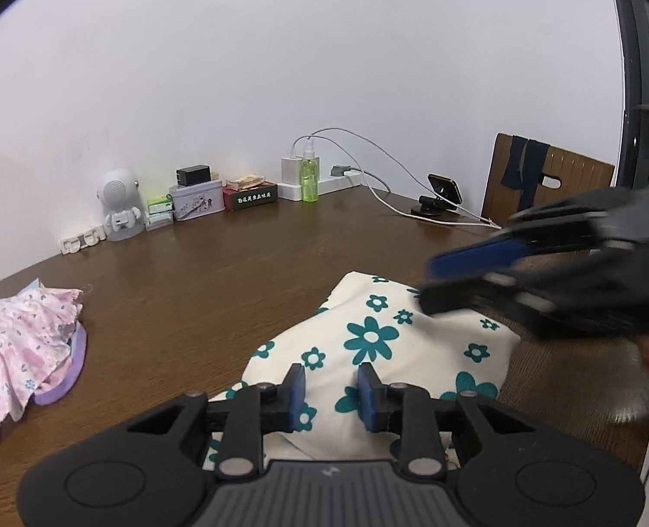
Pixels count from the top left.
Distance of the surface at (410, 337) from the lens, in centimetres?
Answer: 16.0cm
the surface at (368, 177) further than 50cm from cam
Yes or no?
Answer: yes
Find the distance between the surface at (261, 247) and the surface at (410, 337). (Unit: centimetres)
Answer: 30.8cm
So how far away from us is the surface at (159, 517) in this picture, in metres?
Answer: 0.038m
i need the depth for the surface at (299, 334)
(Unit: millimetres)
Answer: 169mm
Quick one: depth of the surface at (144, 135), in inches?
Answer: 20.9in
